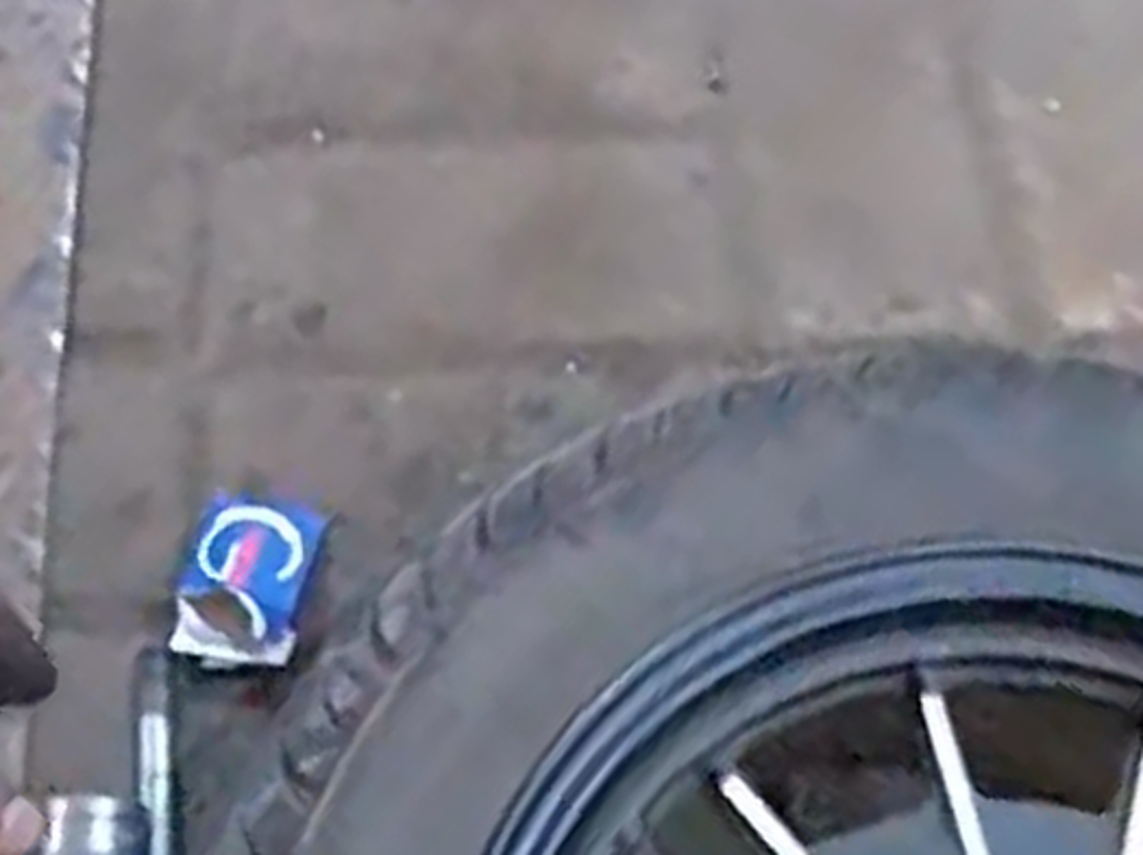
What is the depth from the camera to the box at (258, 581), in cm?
55.7
